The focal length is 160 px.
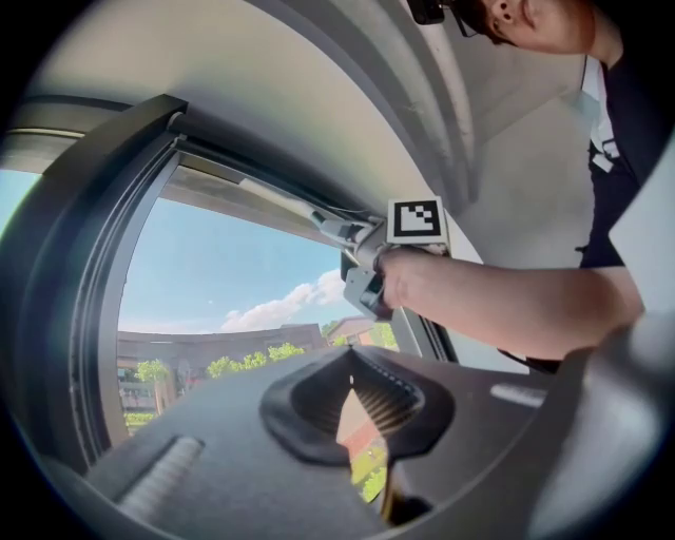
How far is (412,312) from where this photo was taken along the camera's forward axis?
1.932 feet

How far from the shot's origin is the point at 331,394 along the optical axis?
7.9 cm

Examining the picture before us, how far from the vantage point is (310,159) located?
40.8 cm

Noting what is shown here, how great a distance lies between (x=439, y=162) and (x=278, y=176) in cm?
92.9

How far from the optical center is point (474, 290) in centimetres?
12.1

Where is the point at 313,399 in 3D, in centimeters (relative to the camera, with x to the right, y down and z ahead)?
(-1.5, 6.5, 6.5)

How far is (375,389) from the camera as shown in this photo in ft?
0.253

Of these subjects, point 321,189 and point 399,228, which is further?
point 321,189

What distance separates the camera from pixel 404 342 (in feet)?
1.964

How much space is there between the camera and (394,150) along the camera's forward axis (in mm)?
446

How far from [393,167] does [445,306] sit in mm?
558

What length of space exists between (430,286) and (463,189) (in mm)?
1385

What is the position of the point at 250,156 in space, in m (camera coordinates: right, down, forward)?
(-0.193, -0.231, 0.261)

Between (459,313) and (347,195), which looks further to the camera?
(347,195)

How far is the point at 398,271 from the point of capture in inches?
6.51

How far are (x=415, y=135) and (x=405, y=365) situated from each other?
0.907 meters

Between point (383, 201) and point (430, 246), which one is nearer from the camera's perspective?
point (430, 246)

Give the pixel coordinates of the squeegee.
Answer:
(289,201)
